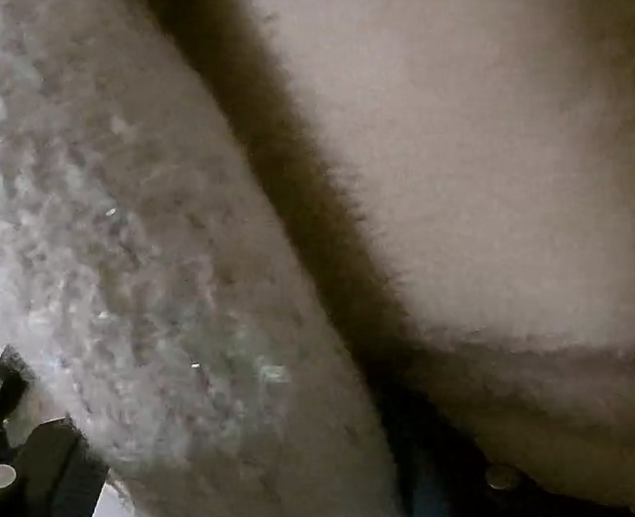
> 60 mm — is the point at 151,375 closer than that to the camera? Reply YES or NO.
NO
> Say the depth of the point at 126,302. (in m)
0.076 m
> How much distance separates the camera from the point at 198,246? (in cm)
8.0 cm
